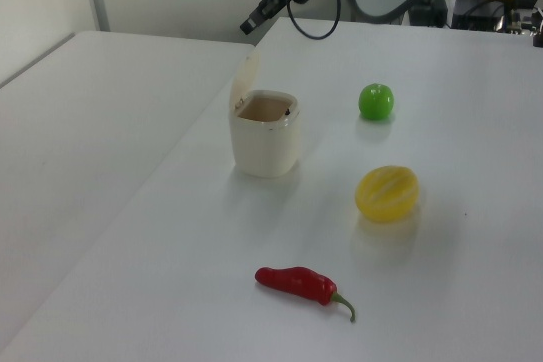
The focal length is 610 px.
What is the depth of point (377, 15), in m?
0.90
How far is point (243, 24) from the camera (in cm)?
113.6
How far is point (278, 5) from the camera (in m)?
1.05
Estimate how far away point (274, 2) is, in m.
1.05
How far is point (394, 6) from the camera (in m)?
0.89
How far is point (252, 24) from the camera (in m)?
1.12
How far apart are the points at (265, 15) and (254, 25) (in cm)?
7.4
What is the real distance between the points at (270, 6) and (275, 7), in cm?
1.1
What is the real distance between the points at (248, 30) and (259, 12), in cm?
8.1
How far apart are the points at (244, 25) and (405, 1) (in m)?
0.34
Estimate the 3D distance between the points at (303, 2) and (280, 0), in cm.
4.0
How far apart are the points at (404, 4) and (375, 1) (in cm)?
4.2
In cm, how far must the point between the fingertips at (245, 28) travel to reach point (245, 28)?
1.7
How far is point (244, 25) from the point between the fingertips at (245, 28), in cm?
1.9
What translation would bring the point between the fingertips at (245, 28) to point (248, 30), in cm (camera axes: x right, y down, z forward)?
0.6, 0.8, -1.7
